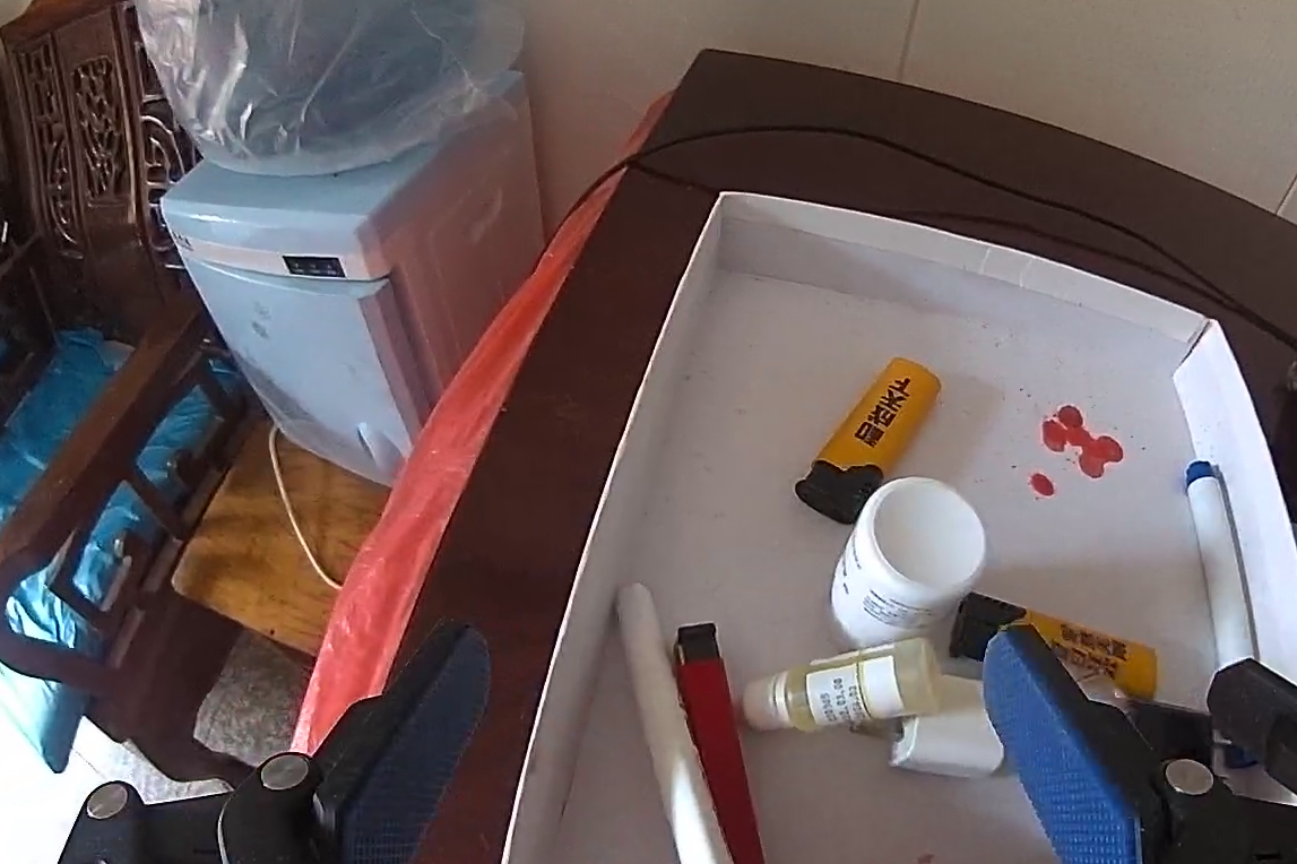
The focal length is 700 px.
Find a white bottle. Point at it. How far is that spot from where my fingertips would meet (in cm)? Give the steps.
Where the fingertips would meet: at (734, 637), depth ≈ 13.1 cm
White bottle: at (909, 553), depth ≈ 16.8 cm
Ahead = object depth - fingertip depth = 16.8 - 13.1 = 3.7 cm
Right of the fingertips ≈ 4.3 cm
Down from the fingertips ≈ -1.1 cm
Distance = √(ahead² + right² + down²) = √(3.7² + 4.3² + (-1.1)²) = 5.8 cm
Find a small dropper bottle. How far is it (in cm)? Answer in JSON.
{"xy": [845, 682], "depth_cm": 17.3}
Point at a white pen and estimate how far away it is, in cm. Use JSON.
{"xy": [703, 860], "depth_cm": 14.5}
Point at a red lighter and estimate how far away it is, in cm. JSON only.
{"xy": [716, 756], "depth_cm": 17.7}
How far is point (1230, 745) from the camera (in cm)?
18.8
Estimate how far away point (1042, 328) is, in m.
0.301
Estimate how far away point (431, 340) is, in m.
0.506
